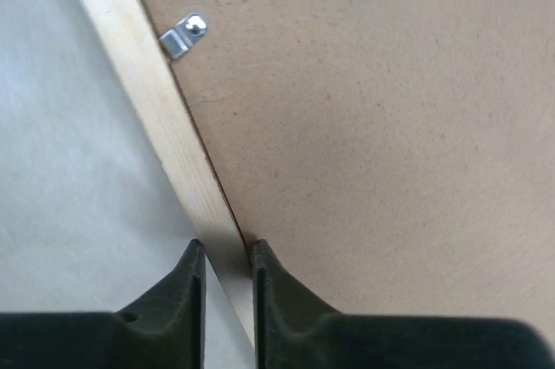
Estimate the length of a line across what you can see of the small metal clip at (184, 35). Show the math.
Physical size ≈ 1.6 cm
Edges: (166, 50), (204, 19)
Apparent size = √((204 − 166)² + (50 − 19)²) = 49 px
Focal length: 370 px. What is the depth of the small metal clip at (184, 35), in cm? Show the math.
Depth = focal length × physical size / apparent size = 370 × 1.6 / 49 = 12.1 cm
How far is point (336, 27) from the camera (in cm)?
12.4
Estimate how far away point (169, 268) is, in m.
0.165
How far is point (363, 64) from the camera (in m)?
0.131
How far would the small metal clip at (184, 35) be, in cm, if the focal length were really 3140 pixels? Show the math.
Depth = focal length × physical size / apparent size = 3140 × 1.6 / 49 = 102.5 cm
